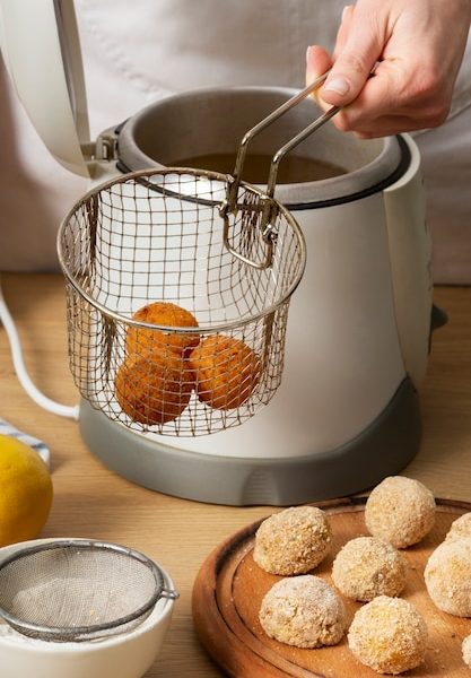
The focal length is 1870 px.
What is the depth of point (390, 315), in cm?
120.0
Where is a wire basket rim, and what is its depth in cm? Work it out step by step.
Location: (183, 197)
Edge pixels: (59, 233), (305, 267)
Size in pixels = sqrt((305 - 59)^2 + (267 - 233)^2) = 248 px
Physical size ≈ 15.1 cm
Distance from the camera = focal length * physical size / size in pixels = 1870 * 15.1 / 248 = 113.9 cm
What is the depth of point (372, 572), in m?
1.090
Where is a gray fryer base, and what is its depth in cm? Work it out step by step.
Location: (262, 474)
Edge pixels: (96, 457), (415, 453)
Size in pixels = sqrt((415 - 96)^2 + (457 - 453)^2) = 319 px
Physical size ≈ 20.7 cm
Distance from the camera = focal length * physical size / size in pixels = 1870 * 20.7 / 319 = 121.3 cm
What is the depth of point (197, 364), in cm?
109.0
